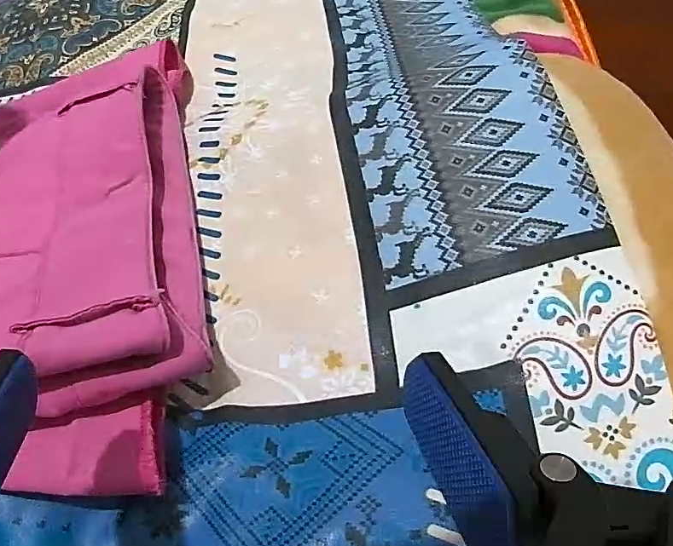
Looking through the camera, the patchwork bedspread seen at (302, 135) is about 21.8 cm away.
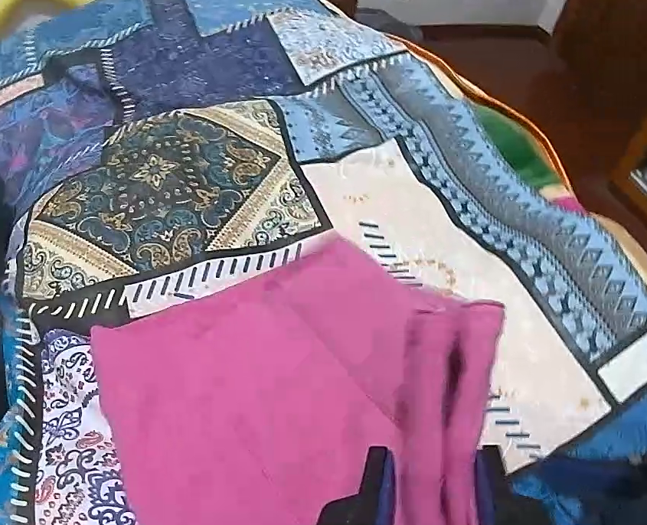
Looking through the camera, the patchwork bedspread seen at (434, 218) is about 36.7 cm away.
